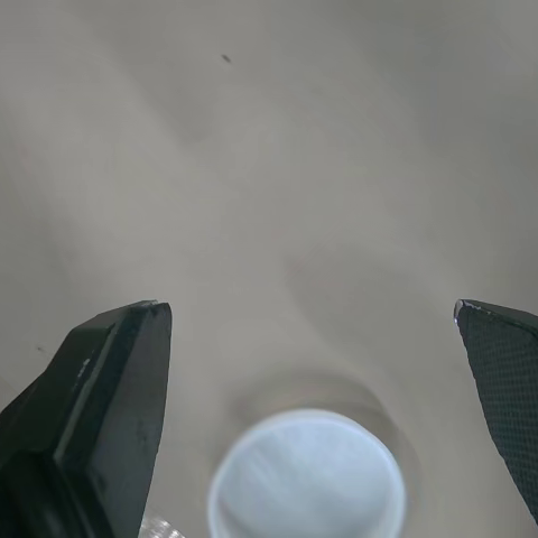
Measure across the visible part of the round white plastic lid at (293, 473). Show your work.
Real size ≈ 6.8 cm
Opposite edges: (215, 473), (401, 473)
Size in the image = 401 − 215 = 186 px
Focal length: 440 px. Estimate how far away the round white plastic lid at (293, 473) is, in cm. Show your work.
Depth = focal length × real size / size in the image = 440 × 6.8 / 186 = 16.1 cm
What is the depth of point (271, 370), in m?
0.156
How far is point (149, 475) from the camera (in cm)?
7.8
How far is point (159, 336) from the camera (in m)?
0.092
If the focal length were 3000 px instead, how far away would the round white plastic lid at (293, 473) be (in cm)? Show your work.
Depth = focal length × real size / size in the image = 3000 × 6.8 / 186 = 109.7 cm
